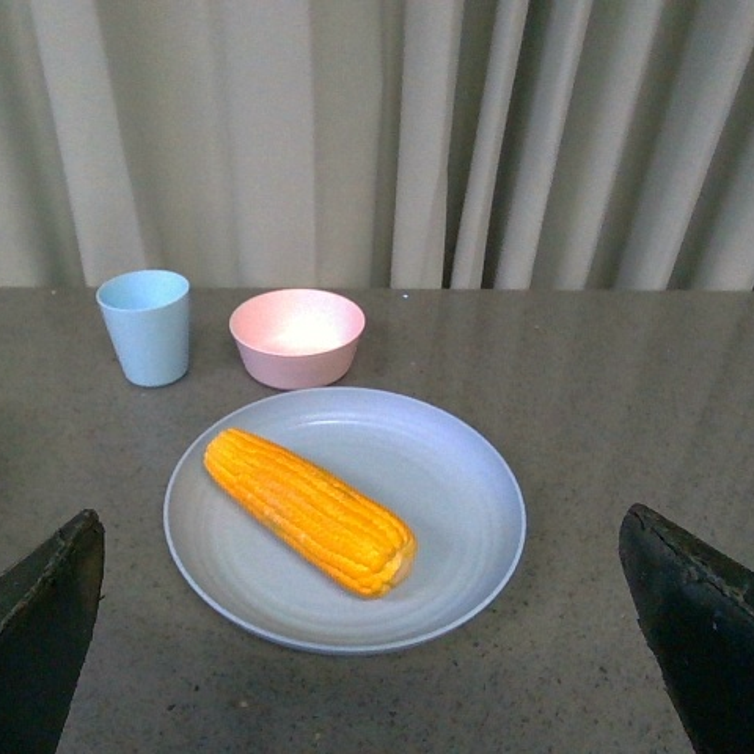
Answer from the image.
The corn is roughly 4.8 cm across.
The corn sits 35.2 cm from the camera.
